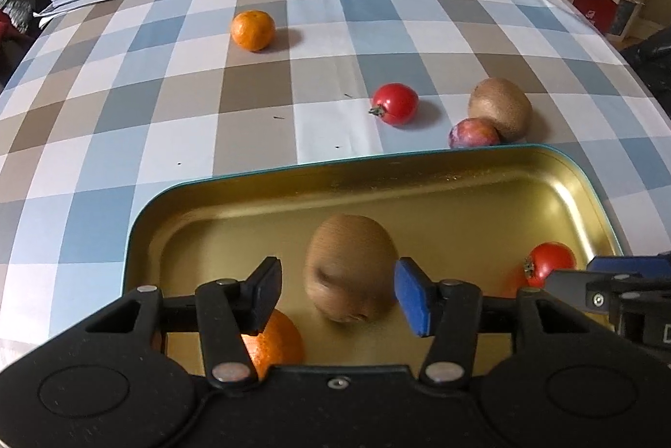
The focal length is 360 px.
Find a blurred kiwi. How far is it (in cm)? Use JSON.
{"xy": [351, 265], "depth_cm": 17.4}
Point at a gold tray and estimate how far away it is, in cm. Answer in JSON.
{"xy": [433, 180], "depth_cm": 24.6}
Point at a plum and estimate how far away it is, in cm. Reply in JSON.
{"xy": [473, 133], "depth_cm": 24.1}
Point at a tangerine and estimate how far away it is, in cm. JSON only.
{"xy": [253, 29], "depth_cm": 31.6}
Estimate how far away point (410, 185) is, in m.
0.244
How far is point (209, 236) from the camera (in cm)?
22.4
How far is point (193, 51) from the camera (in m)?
0.344
